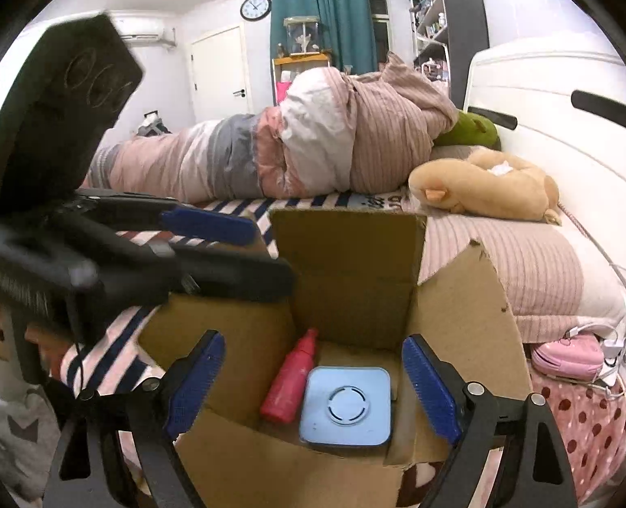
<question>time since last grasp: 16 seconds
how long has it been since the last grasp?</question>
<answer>it's been 16 seconds since the last grasp.</answer>
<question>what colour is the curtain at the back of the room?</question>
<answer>the curtain is teal.</answer>
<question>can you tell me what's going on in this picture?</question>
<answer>a robot gripper is held over an open box with a couple of items inside, in a bedroom with a rumpled quilt and soft toys on the bed.</answer>
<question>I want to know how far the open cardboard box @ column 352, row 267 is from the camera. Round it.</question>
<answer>I'd say 22 cm.</answer>
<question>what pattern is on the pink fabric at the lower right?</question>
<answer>dark polka dots</answer>
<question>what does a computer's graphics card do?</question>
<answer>it processes and renders the images that get shown on the screen.</answer>
